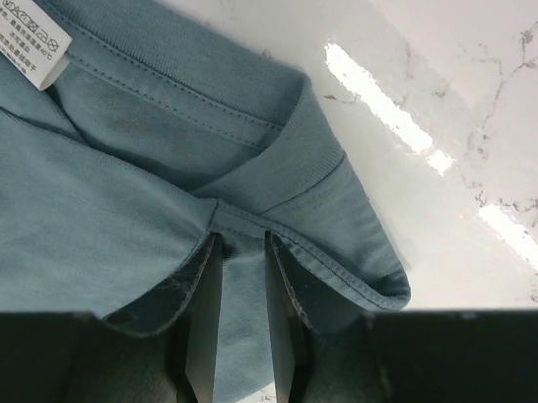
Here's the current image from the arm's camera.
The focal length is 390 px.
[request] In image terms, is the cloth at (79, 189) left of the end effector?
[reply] Yes
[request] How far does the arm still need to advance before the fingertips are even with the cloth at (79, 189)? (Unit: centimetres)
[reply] 1.1 cm
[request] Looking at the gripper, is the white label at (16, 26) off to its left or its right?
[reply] Left
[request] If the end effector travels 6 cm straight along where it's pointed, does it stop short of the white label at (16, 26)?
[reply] No
